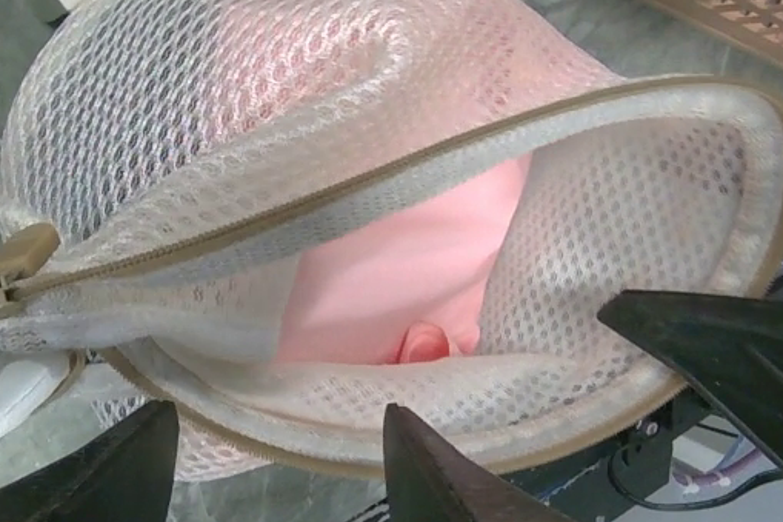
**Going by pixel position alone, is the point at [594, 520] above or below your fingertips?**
below

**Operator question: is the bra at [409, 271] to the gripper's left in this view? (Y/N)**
N

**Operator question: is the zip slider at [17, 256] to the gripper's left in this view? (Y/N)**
Y

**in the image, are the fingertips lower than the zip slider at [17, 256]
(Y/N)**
Y

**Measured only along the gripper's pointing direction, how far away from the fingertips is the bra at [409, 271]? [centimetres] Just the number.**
6.3

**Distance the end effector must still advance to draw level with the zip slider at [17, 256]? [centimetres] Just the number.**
0.9

